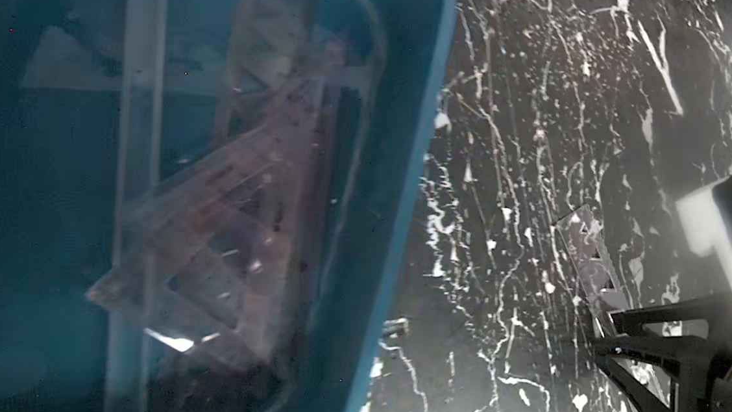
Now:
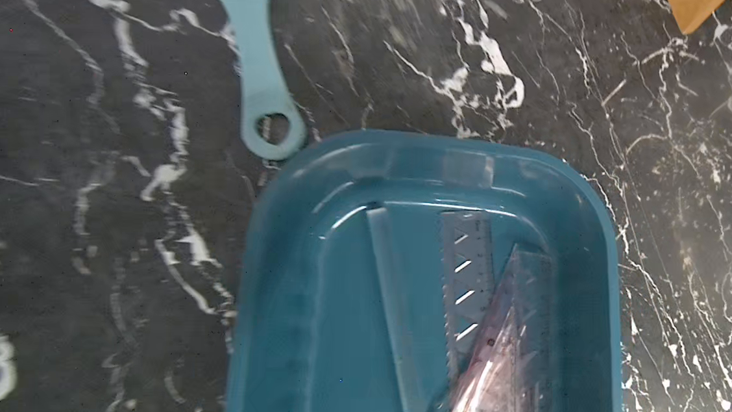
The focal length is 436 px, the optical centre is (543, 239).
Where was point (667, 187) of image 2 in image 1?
[535, 55]
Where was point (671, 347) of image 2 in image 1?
[505, 211]
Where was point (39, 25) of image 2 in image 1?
out of view
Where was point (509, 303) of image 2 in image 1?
[317, 80]
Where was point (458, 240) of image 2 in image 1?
out of view
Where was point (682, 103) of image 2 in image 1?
out of view
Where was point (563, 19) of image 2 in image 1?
out of view
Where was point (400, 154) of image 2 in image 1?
out of view
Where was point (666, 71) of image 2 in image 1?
out of view
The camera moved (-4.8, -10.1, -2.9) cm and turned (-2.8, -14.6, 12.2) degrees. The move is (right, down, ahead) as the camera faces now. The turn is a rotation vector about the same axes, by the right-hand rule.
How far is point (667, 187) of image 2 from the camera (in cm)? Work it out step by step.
In image 1: (535, 55)
Lens distortion: small, but non-square pixels can throw off triangulation
Estimated depth ≈ 31.5 cm
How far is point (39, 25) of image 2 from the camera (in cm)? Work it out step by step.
In image 1: out of view, so can't triangulate
Estimated depth ≈ 22.1 cm
